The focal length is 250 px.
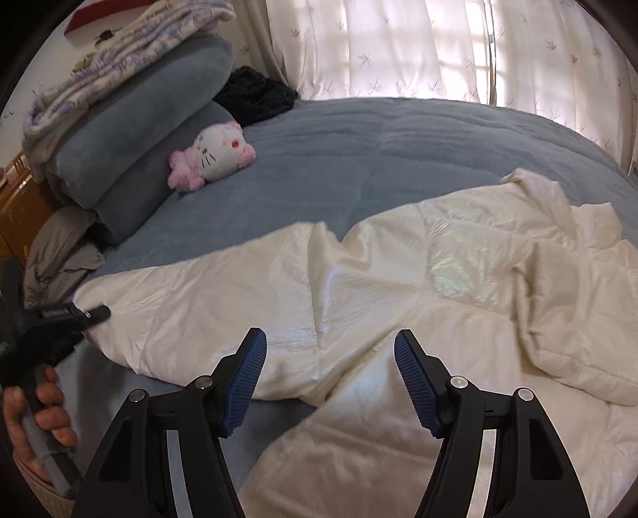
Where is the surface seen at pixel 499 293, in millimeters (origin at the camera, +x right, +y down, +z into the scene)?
(196, 29, 216)

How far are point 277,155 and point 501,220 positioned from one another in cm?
59.9

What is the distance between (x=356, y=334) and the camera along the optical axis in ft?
0.75

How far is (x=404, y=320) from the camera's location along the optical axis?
229 mm

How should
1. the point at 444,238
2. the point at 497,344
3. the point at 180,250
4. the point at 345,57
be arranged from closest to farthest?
the point at 497,344, the point at 444,238, the point at 180,250, the point at 345,57

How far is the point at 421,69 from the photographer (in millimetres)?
949

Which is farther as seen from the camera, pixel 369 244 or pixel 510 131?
pixel 510 131

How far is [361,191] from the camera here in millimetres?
482

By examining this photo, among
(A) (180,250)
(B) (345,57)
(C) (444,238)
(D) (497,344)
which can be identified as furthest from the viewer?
(B) (345,57)

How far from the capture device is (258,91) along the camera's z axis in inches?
40.79

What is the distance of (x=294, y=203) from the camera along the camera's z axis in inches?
19.38

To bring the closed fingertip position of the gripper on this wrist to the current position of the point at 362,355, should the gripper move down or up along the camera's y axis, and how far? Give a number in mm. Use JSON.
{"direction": "down", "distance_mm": 47}

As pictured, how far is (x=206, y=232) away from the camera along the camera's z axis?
483 mm

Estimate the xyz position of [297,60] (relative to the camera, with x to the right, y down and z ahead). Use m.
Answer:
(-0.135, -1.250, 1.094)

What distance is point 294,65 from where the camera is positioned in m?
1.12

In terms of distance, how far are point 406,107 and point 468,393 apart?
103.5 cm

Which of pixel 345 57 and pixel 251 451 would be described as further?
pixel 345 57

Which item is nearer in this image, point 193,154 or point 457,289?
point 457,289

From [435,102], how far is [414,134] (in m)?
0.45

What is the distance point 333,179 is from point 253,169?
25.1 cm

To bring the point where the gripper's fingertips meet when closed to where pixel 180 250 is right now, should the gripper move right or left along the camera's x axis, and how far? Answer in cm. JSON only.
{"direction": "left", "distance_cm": 29.9}

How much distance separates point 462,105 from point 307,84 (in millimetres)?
931

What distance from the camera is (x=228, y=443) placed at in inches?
8.36

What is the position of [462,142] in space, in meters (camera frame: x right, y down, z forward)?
(0.412, -0.360, 0.558)

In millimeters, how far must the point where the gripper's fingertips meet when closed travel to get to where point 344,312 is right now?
123

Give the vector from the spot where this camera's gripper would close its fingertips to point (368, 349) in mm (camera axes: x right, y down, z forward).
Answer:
(45, 42, 93)

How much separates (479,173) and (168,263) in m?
0.72
